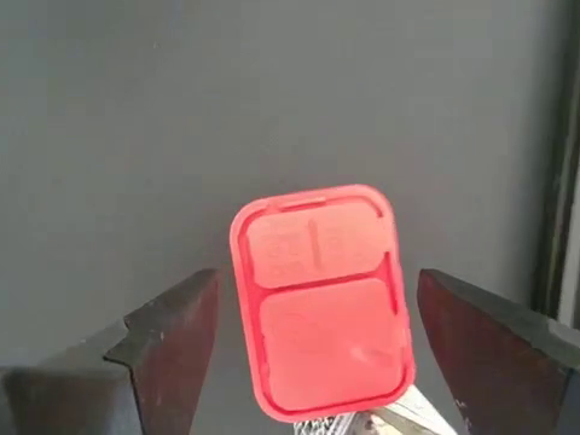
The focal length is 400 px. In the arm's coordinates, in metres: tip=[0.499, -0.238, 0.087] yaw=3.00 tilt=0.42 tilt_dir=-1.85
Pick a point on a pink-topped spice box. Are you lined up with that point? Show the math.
Pink-topped spice box: at (324, 300)
Spot straight below the gripper: (318, 285)
Error right in the picture ~ 0.003 m
Error up in the picture ~ -0.005 m
Picture right, in the arm's axes = (cos(yaw), sin(yaw)) = (cos(3.00), sin(3.00)) = (-0.990, 0.141)
Picture up, in the arm's axes = (-sin(yaw), cos(yaw)) = (-0.141, -0.990)
Move = error right * picture right + error up * picture up = 0.003 * (-0.990, 0.141) + (-0.005) * (-0.141, -0.990) = (-0.002, 0.005) m
New position = tip + move = (0.499, -0.238) + (-0.002, 0.005) = (0.497, -0.233) m
Distance to move = sqrt((-0.002)**2 + 0.005**2) = 0.005 m
Lined up (within 0.02 m)? 0.005 < 0.02, so yes
